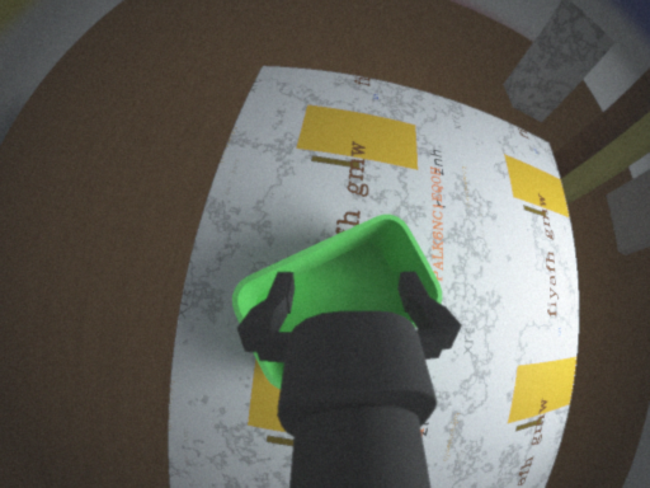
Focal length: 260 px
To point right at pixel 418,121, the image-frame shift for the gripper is up.
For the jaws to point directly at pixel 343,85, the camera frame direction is up.
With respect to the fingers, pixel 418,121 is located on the right.
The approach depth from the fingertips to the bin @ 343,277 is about 101 millimeters.
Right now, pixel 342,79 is 375 millimeters from the gripper tips.
